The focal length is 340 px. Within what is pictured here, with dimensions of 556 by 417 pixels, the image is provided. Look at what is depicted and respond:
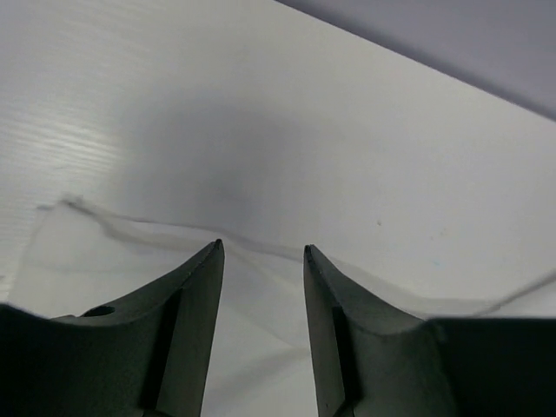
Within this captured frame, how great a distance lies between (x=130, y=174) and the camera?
0.225 metres

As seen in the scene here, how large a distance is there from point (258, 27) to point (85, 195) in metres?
0.164

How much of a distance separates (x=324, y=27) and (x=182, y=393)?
25.8 centimetres

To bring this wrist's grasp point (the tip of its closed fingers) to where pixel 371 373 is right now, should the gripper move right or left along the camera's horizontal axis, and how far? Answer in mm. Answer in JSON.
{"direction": "right", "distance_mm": 21}

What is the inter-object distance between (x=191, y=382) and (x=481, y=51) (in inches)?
12.84

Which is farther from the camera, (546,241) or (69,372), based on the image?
(546,241)

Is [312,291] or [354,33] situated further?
[354,33]

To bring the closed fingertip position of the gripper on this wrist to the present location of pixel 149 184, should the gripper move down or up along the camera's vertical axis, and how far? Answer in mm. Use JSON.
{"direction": "up", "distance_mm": 35}

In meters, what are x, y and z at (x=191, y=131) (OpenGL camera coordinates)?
(-0.059, 0.055, -0.235)

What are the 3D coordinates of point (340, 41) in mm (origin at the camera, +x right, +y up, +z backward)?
(50, 132, -263)

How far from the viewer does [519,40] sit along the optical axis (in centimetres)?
27.5

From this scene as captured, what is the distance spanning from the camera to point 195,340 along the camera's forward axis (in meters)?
0.102

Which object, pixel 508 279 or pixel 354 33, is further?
pixel 508 279

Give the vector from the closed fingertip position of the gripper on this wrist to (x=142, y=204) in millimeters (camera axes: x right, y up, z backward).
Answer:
(-86, 22, -82)

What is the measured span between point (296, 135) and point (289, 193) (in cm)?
4.5

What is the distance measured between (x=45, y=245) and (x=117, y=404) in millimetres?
193

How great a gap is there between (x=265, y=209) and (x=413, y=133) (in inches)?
6.12

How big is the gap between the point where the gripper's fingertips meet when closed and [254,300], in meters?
0.137

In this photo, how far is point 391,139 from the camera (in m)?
0.299

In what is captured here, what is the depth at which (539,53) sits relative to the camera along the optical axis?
0.283m

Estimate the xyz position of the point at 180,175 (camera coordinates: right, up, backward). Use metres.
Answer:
(-0.067, 0.025, -0.237)

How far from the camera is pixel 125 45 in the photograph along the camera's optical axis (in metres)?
0.211

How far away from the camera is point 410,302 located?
0.342 meters

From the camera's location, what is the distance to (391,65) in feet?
0.932

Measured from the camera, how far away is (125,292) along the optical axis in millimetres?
236

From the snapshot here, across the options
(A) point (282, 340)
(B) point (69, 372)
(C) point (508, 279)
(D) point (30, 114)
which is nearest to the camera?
(B) point (69, 372)

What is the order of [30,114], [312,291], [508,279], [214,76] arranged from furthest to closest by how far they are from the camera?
[508,279], [214,76], [30,114], [312,291]
